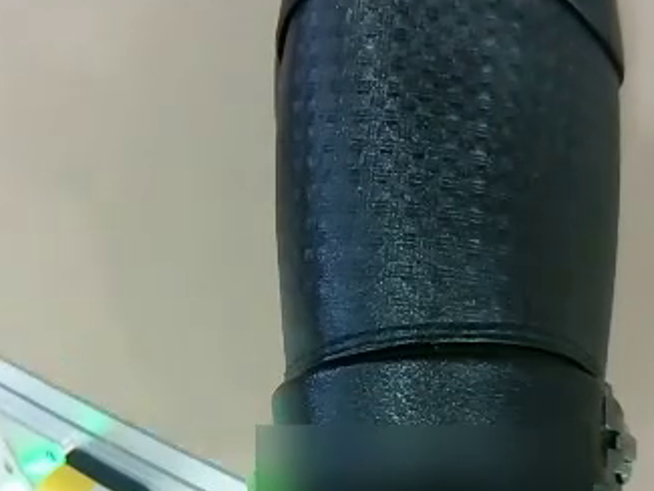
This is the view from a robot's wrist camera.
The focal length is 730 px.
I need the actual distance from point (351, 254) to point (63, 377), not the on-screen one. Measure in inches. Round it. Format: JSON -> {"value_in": 10}
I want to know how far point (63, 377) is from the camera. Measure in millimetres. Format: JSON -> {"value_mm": 339}
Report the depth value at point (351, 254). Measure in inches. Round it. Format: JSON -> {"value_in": 5}
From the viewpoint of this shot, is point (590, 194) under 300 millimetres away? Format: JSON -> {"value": true}
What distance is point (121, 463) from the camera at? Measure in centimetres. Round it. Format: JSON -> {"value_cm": 55}
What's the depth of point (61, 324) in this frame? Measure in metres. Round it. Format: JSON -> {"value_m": 0.33}
